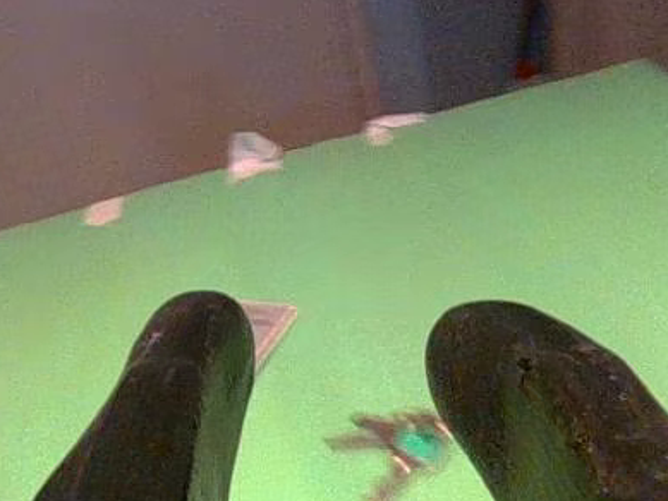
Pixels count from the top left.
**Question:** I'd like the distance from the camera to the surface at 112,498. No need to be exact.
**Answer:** 6 cm.

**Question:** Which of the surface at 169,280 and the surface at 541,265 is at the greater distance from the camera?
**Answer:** The surface at 169,280.

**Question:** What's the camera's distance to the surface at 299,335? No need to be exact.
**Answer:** 41 cm.

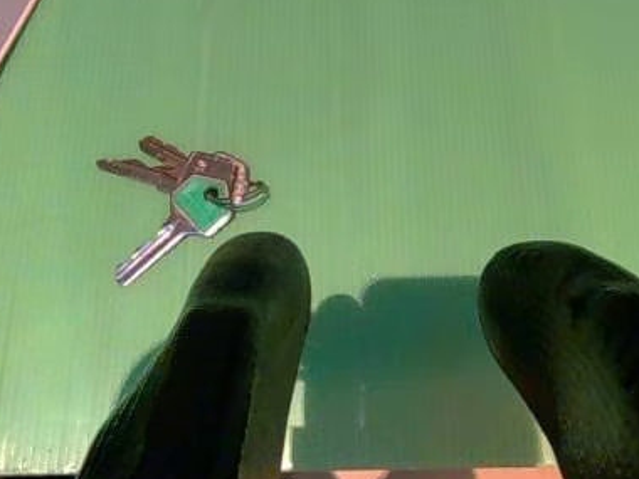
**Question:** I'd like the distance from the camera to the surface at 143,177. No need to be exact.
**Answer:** 24 cm.

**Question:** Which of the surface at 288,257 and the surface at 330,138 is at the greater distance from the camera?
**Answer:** The surface at 330,138.

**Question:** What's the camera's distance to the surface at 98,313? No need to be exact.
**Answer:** 23 cm.

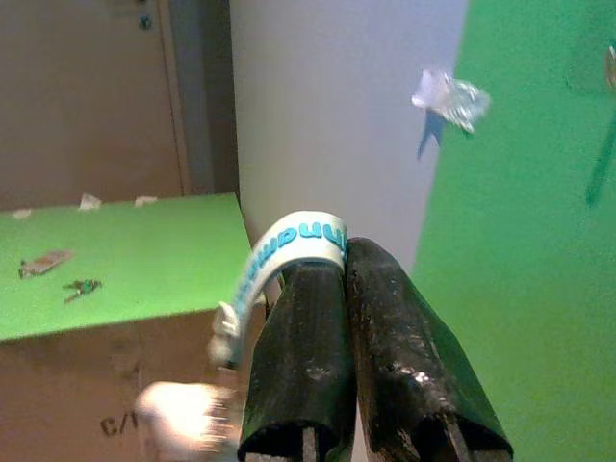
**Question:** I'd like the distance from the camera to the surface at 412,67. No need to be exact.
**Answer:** 26 cm.

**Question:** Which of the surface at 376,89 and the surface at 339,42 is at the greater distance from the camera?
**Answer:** The surface at 339,42.

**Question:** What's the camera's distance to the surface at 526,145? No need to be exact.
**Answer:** 18 cm.

